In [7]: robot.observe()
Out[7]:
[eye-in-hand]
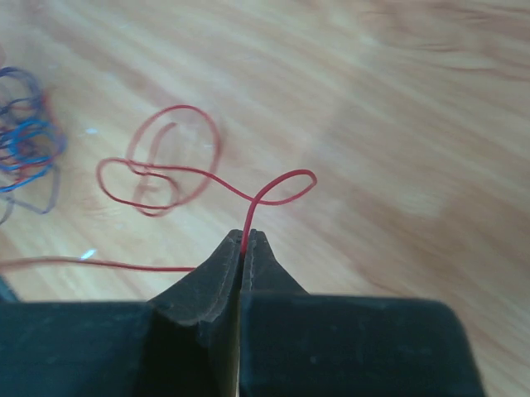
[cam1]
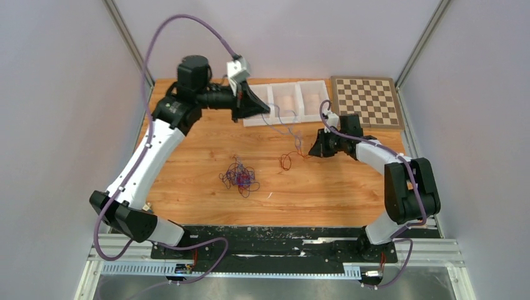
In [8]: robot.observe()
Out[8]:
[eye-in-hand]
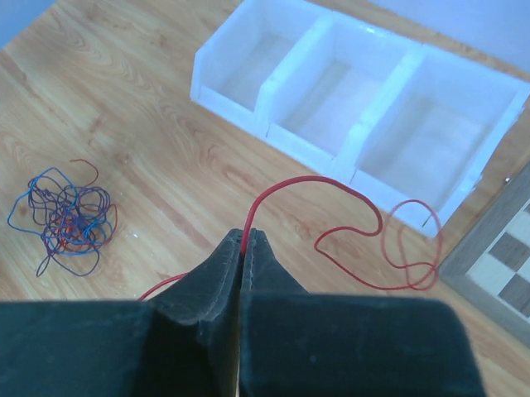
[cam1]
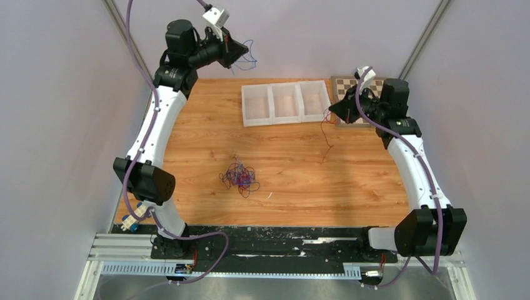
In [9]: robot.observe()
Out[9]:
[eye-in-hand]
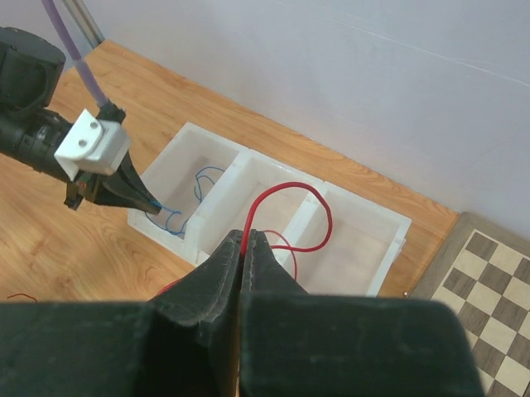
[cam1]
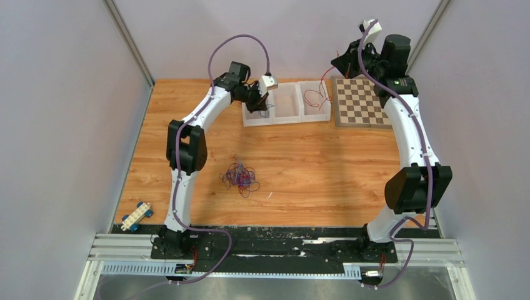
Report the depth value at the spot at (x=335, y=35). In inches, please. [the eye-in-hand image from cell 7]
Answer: 7.1 in
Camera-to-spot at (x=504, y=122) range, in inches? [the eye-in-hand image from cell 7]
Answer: 6.0 in
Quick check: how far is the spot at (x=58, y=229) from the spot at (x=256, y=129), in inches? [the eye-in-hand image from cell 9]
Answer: 15.1 in
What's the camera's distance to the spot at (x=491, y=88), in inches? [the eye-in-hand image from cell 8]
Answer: 15.2 in
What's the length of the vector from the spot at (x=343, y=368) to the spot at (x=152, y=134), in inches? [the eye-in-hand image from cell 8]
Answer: 21.3 in
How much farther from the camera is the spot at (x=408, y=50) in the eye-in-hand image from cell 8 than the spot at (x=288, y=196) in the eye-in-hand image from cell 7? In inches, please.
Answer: 8.1 in
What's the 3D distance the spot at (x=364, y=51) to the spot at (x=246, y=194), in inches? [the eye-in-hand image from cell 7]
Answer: 4.0 in
